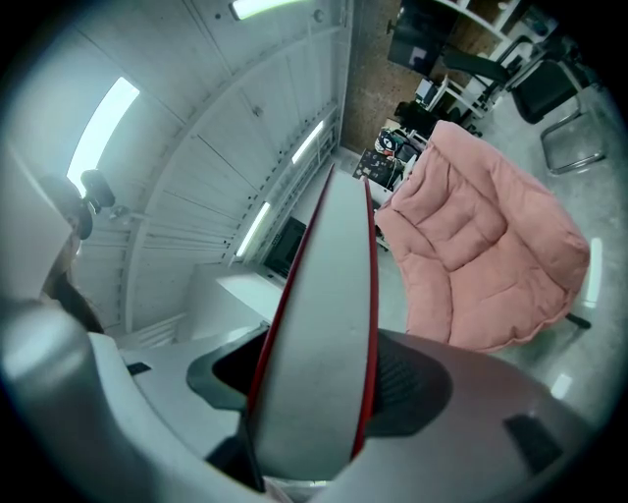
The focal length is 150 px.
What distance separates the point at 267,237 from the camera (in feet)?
13.732

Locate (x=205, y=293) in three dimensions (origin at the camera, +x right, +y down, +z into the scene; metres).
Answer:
(-1.846, 0.654, 2.149)

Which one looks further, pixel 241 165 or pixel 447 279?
pixel 241 165

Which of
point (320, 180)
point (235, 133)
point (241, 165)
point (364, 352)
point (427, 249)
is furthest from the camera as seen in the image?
point (320, 180)

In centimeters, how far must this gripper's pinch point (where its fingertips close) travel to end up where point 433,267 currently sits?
69.8

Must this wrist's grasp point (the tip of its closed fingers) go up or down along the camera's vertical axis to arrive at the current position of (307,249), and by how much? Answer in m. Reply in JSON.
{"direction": "up", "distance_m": 0.057}

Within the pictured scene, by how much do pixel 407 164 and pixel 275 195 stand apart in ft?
9.825

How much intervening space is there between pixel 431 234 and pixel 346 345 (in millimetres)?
789

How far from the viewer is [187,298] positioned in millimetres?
2161

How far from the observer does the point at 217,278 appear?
2.261 m

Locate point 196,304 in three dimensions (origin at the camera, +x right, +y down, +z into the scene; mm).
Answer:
(-2076, 871, 2146)

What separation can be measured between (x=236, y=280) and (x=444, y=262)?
9.822 feet

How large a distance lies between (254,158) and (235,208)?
3.121ft

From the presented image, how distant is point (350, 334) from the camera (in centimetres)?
7.4

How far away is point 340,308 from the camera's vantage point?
82mm

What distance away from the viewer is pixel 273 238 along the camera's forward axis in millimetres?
4176

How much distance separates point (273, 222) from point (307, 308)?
4201 mm

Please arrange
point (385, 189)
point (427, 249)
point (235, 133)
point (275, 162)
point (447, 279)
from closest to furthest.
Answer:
point (447, 279)
point (427, 249)
point (385, 189)
point (235, 133)
point (275, 162)

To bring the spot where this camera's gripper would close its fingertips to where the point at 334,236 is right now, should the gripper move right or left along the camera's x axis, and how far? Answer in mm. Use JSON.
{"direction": "right", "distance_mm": 21}

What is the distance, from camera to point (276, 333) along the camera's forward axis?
0.236ft

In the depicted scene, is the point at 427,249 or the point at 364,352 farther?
the point at 427,249

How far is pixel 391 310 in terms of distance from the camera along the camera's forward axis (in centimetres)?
158.2

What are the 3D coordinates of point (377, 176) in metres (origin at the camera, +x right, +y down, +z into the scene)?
(0.562, -0.699, 1.173)

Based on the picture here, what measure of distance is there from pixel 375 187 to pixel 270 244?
3.533 meters

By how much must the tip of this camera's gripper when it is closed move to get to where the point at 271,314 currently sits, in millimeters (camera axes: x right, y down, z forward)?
(-688, 921, 2149)

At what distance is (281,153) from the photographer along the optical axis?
8.898 feet

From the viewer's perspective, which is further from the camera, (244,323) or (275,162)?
(275,162)
